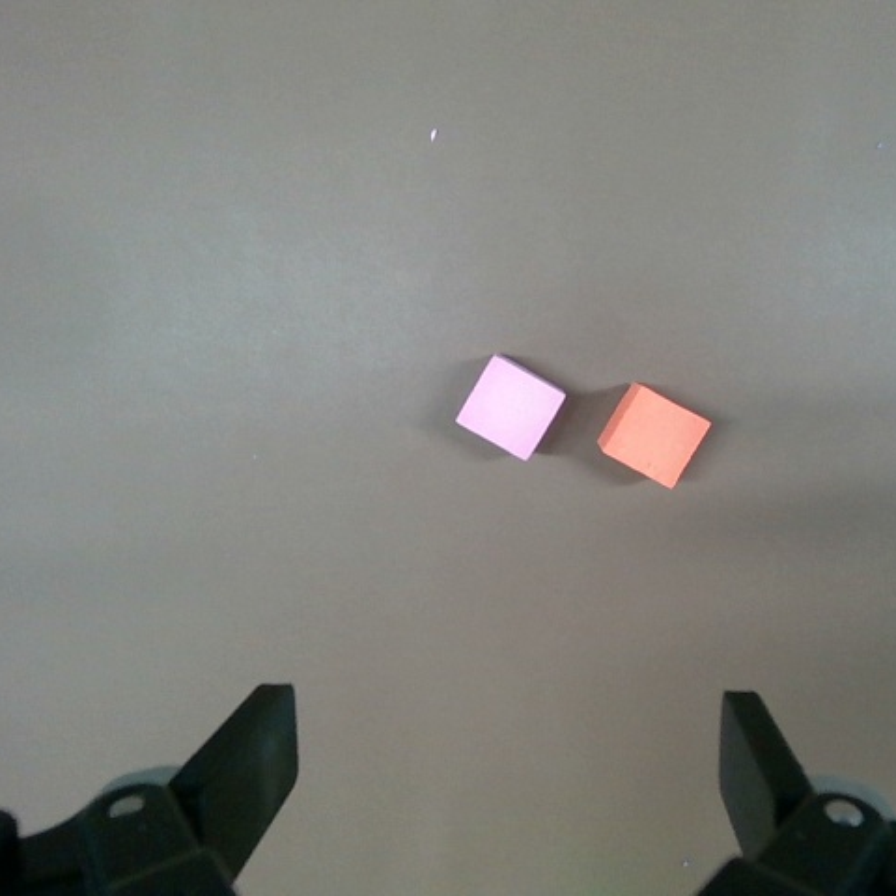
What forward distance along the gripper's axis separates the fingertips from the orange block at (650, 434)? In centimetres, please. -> 40.0 cm
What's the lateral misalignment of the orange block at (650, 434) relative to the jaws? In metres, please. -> 0.083 m right
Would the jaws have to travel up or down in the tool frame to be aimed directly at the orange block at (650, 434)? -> up
